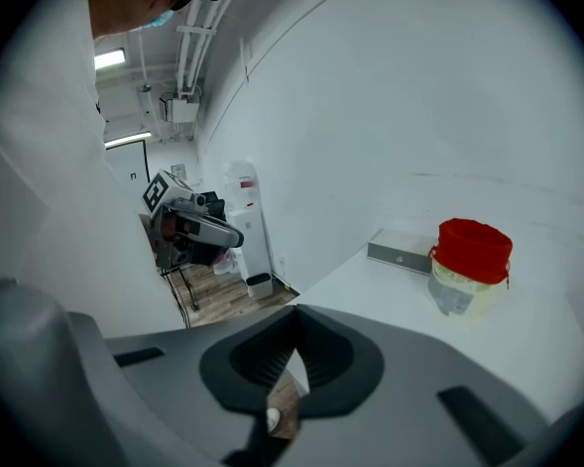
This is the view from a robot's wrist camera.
Does the surface at (227, 160) fall at a range of less than 4m from the camera? (yes/no)

Yes

What distance separates the surface at (374, 146) from the camera? Use meters. No need to be exact. Tell me briefly.

0.5m.

Report the depth value at the surface at (408, 157). Use meters. No need to be exact. Tell me briefly.

I'd say 0.4m.

